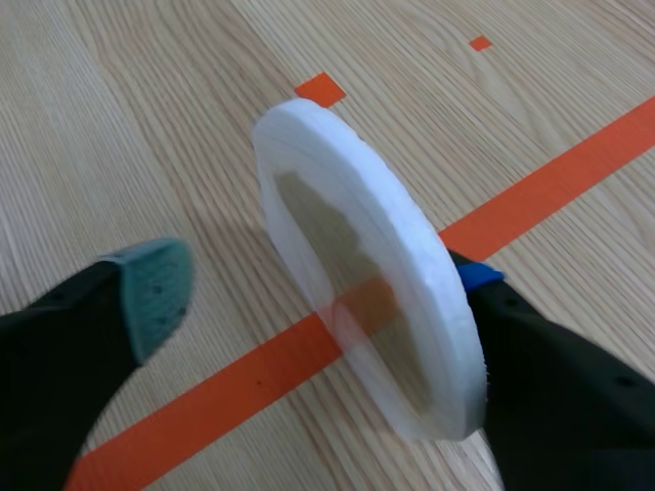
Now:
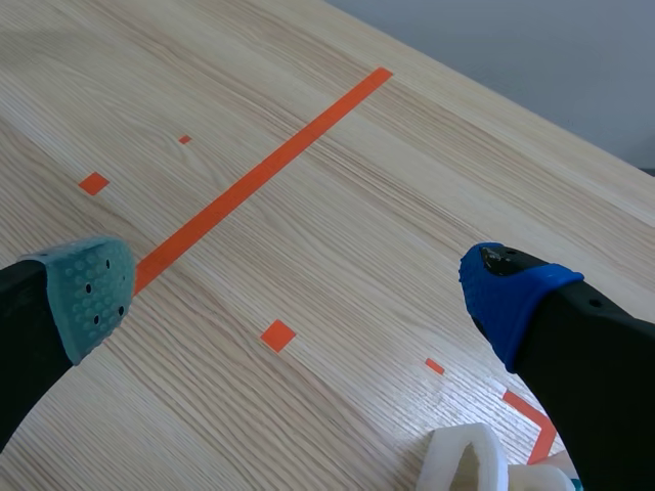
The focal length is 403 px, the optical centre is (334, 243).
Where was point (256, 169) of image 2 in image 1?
[617, 125]
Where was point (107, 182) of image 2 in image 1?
[342, 94]
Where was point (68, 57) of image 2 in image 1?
out of view
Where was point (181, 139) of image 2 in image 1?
[474, 42]
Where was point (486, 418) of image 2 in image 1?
out of view
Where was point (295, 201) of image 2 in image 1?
out of view
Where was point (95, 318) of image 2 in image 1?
on the gripper
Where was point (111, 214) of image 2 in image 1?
hidden
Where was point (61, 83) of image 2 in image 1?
out of view
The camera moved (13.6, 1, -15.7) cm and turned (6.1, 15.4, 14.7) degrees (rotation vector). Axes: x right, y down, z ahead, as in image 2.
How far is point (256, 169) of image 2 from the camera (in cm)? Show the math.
Match in image 1: (617, 125)
Lens distortion: small
Corrected for the turn = (617, 125) rotated by (-6.1, -15.4, -14.7) degrees = (447, 137)
Disparity in x = 447 − 256 = 191 px
Pixels from centre = 447 − 334 = 113 px
Depth = (focal length × move right − pixels from centre × move ahead) ÷ disparity = (403 × 13.6 − 113 × (-15.7)) ÷ 191 = (5480.8 − (-1774.1)) ÷ 191 = 7254.9 ÷ 191 = 38.0 cm
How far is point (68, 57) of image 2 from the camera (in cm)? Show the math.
Match in image 1: out of view, so can't triangulate
Depth by eye ≈ 42.2 cm
